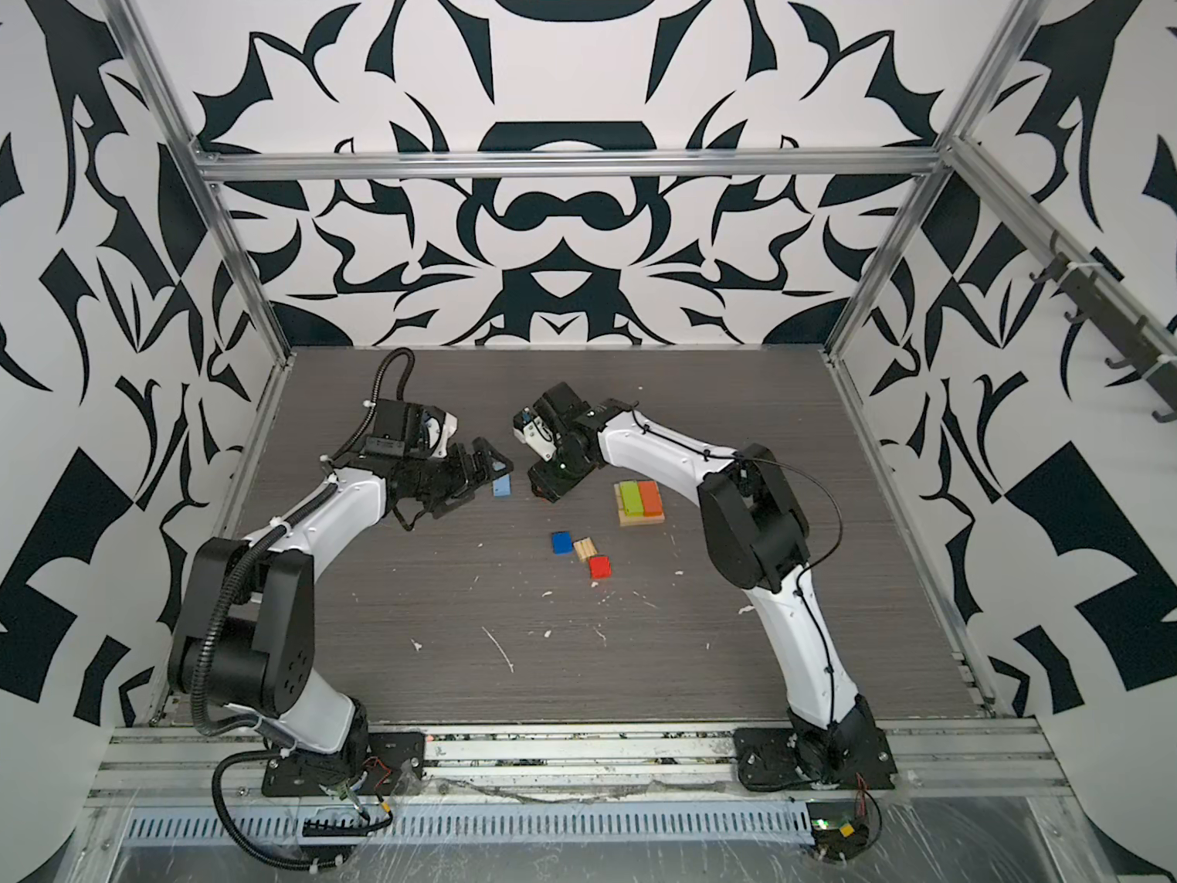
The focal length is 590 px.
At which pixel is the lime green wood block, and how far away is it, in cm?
(629, 490), 99.2 cm
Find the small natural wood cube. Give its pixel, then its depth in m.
(585, 548), 0.935 m
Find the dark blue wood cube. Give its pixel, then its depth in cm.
(562, 543), 94.3 cm
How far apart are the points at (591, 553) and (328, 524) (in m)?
0.494
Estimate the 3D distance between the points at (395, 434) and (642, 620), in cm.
46.8
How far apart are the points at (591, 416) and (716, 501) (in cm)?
23.7
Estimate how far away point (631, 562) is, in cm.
93.4
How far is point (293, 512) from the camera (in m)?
0.542
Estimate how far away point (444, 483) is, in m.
0.801
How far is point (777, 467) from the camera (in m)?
0.611
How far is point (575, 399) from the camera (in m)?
0.845
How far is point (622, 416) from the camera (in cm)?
75.2
